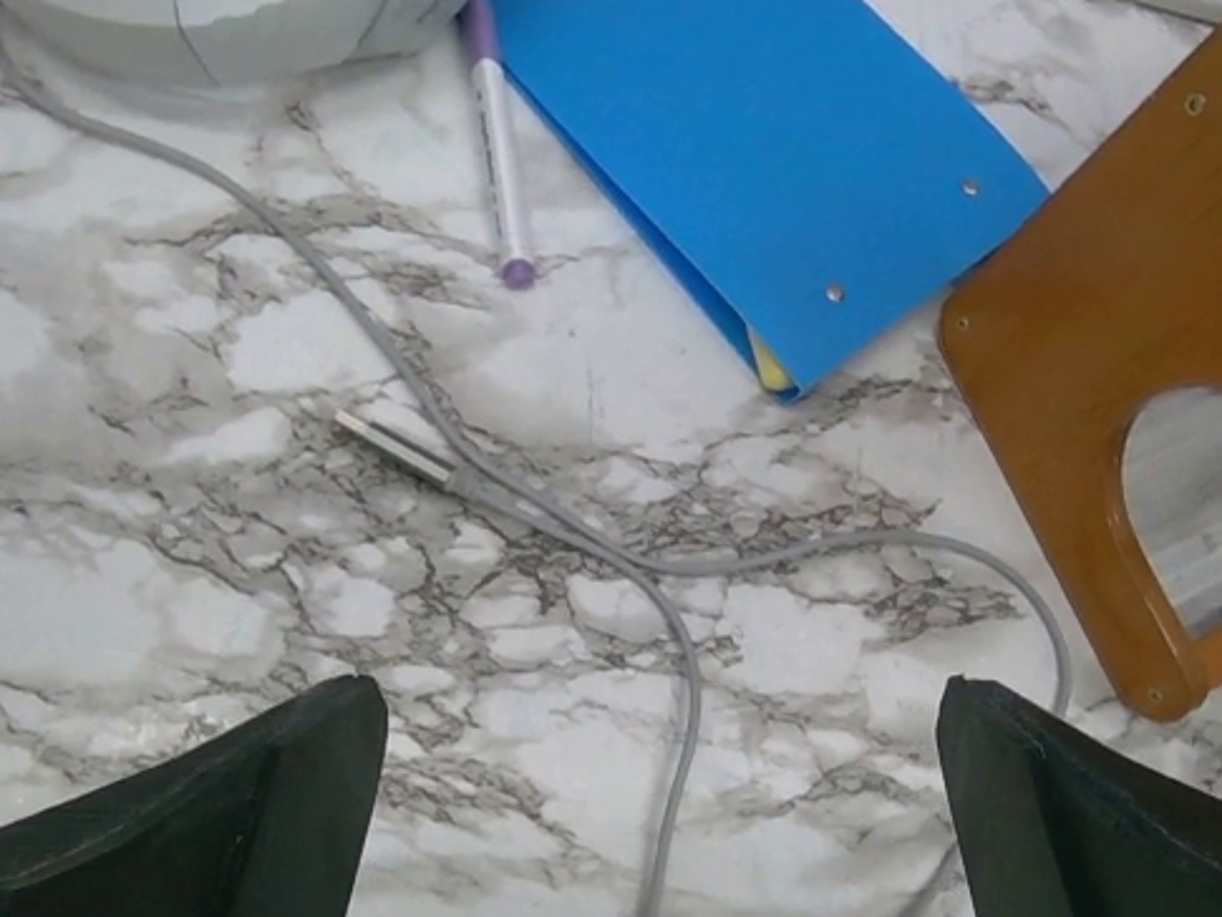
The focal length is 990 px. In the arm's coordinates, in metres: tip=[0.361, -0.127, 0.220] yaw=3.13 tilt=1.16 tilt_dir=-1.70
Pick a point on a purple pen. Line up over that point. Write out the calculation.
Purple pen: at (497, 139)
Where the gripper would land: (532, 789)
Offset right in the image ≈ -0.027 m
Offset up in the image ≈ 0.245 m
Image right, in the arm's axes = (cos(yaw), sin(yaw)) = (cos(3.13), sin(3.13)) = (-1.000, 0.012)
Image up, in the arm's axes = (-sin(yaw), cos(yaw)) = (-0.012, -1.000)
Move = offset right · image right + offset up · image up = -0.027 · (-1.000, 0.012) + 0.245 · (-0.012, -1.000) = (0.024, -0.245) m
New position = tip + move = (0.361, -0.127) + (0.024, -0.245) = (0.385, -0.372) m
Distance to move = √(0.024² + (-0.245)²) = 0.246 m
Lined up already (within 0.02 m)? 0.246 ≥ 0.02, so no
